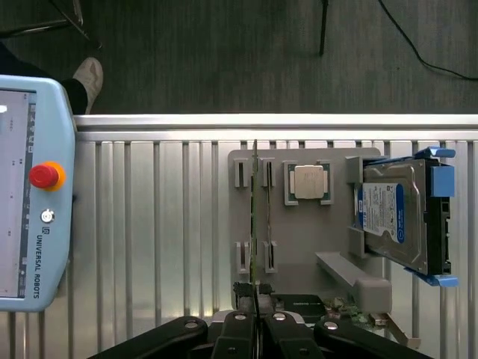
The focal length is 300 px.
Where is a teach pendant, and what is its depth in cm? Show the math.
Pixel: (33, 194)
Opposite edges: (37, 78), (37, 311)
Size in pixels = 311 − 78 = 233 px
Actual size ≈ 29.3 cm
Depth = focal length × actual size / size in pixels = 300 × 29.3 / 233 = 37.7 cm
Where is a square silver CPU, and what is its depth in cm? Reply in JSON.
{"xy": [310, 182], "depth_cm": 38.4}
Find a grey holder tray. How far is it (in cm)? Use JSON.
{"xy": [299, 239], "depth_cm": 39.7}
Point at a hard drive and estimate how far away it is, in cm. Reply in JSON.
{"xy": [396, 217], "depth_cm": 29.4}
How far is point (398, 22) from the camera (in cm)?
129.5
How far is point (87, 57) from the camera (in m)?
1.23
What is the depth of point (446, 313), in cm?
40.9
